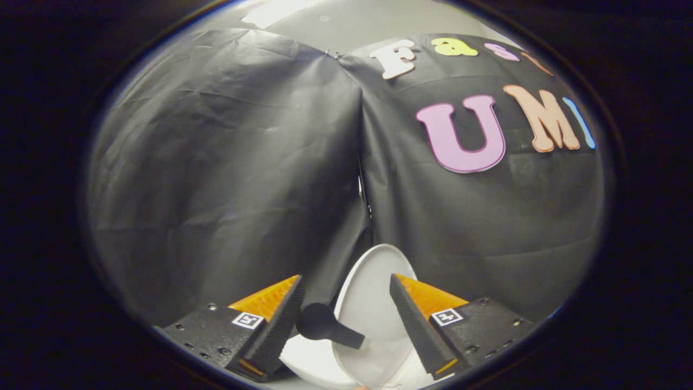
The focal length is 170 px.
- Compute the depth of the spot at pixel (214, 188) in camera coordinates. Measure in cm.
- ~30.5 cm
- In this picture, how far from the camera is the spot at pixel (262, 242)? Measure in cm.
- ~32.5 cm
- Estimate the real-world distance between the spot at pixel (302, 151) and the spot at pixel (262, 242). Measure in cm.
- ~28.8 cm
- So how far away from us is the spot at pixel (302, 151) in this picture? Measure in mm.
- ~447 mm
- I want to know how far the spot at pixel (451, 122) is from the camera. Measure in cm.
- ~47.9 cm
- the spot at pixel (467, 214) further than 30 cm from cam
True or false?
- true
